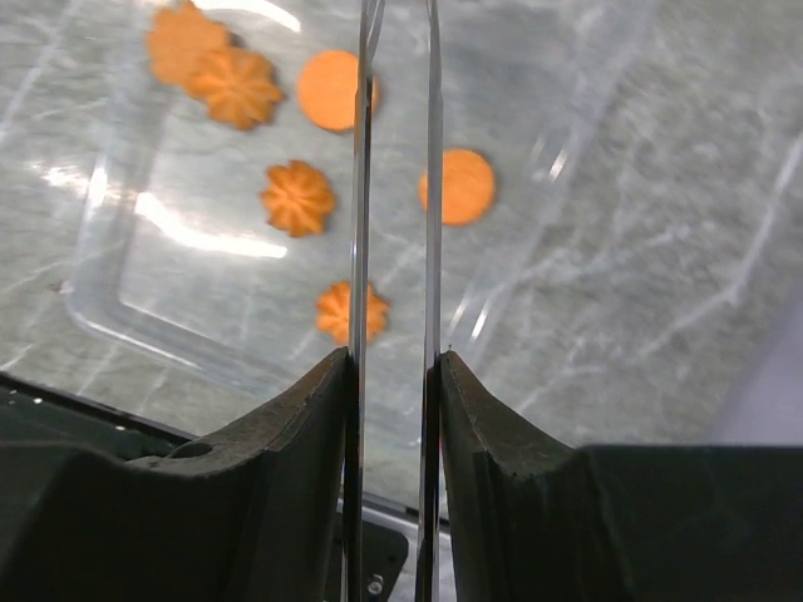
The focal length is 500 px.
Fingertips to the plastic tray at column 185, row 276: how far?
around 8.3 inches
